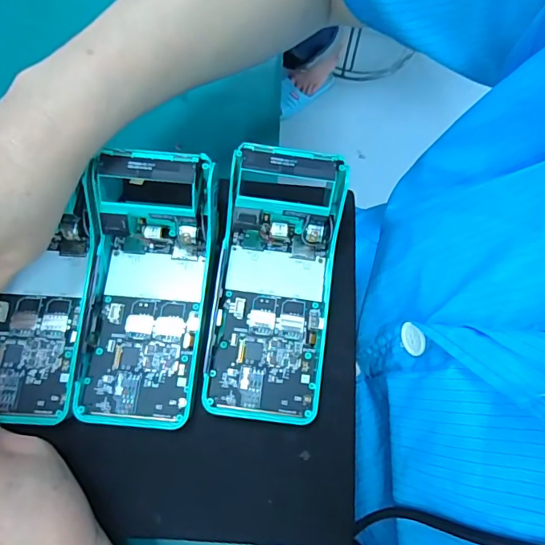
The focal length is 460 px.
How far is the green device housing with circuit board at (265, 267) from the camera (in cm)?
30.1
